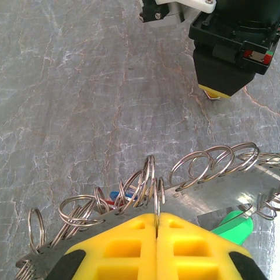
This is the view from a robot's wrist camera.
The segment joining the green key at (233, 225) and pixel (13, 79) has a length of 33 centimeters.
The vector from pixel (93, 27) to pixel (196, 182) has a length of 34 centimeters.
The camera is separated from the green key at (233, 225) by 18 centimeters.
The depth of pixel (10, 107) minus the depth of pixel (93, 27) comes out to -7 centimeters.
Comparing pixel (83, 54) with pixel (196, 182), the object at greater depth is pixel (83, 54).
